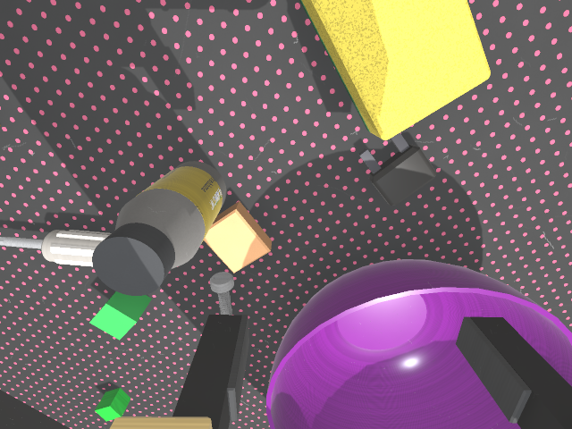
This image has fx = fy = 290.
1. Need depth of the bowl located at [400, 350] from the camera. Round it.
Roughly 0.27 meters.
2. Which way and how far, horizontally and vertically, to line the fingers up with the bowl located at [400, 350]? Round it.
Right: 0.08 meters, down: 0.14 meters.
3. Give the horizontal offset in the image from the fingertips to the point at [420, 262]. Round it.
Right: 0.06 meters.
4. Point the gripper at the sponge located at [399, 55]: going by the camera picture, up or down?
Up.
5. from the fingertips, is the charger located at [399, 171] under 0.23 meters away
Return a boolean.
True
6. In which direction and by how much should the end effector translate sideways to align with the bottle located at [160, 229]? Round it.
Left: 0.08 meters.
